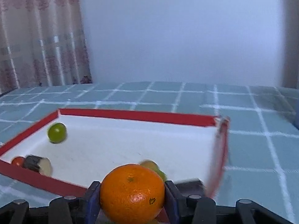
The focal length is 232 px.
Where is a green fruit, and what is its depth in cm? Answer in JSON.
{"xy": [57, 133], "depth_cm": 36.9}
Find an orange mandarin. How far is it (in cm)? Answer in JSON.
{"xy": [132, 195], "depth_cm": 11.0}
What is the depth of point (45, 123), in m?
0.413
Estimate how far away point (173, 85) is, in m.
0.613
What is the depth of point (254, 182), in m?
0.245
